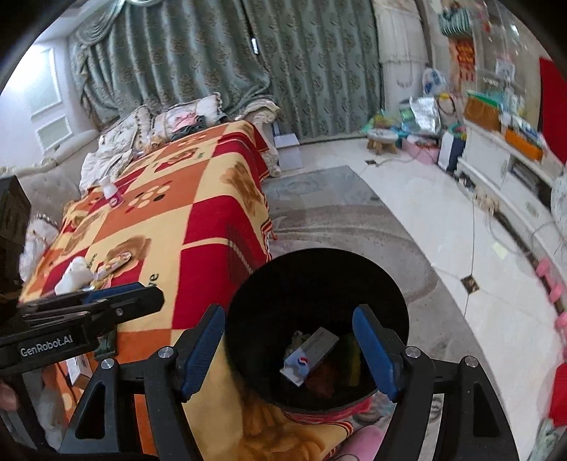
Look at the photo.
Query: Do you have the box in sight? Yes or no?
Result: yes
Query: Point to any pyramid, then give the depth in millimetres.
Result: no pyramid in this image
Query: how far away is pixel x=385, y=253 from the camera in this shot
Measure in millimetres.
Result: roughly 855 mm
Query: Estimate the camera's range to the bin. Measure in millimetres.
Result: roughly 298 mm
